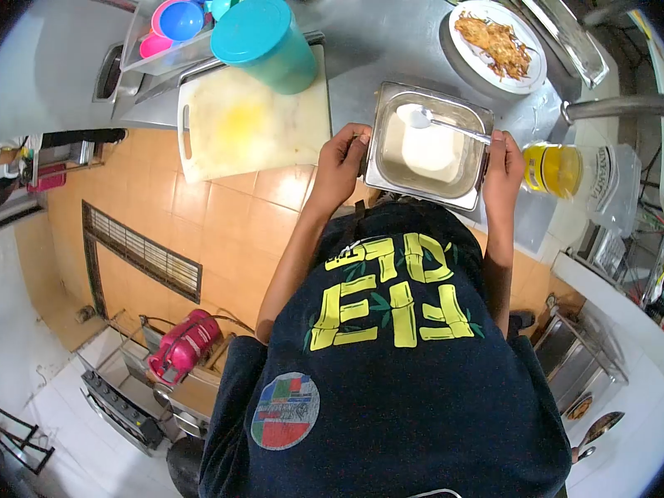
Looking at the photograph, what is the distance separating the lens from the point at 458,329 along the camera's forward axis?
0.217 meters

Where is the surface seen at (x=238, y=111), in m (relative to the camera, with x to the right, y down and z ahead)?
(-0.186, -0.274, 0.427)

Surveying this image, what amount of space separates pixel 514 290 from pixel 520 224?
1.239 meters

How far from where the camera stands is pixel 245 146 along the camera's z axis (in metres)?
0.448

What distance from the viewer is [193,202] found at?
1421 mm

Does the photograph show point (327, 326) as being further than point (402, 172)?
No

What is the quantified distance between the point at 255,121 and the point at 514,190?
0.456 m

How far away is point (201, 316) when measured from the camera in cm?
155.3

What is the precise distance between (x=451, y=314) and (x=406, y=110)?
29.1cm

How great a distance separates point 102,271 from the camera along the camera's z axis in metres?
1.656

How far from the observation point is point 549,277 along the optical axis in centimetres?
119.9

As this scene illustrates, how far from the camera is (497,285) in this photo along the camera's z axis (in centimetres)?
31.2

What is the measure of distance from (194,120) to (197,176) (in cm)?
12.9

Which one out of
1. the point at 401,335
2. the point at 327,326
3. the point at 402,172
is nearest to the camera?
the point at 401,335

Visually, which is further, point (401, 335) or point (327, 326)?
point (327, 326)

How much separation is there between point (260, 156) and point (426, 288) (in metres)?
0.375

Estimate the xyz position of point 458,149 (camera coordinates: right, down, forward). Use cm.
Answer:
(21.5, -17.1, 37.3)

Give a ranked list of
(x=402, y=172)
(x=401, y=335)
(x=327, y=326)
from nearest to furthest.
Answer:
(x=401, y=335) < (x=327, y=326) < (x=402, y=172)

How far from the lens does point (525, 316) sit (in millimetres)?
1252

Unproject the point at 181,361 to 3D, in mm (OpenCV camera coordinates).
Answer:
(-947, 704, 1279)

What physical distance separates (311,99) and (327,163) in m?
0.171

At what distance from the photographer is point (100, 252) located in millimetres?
1604
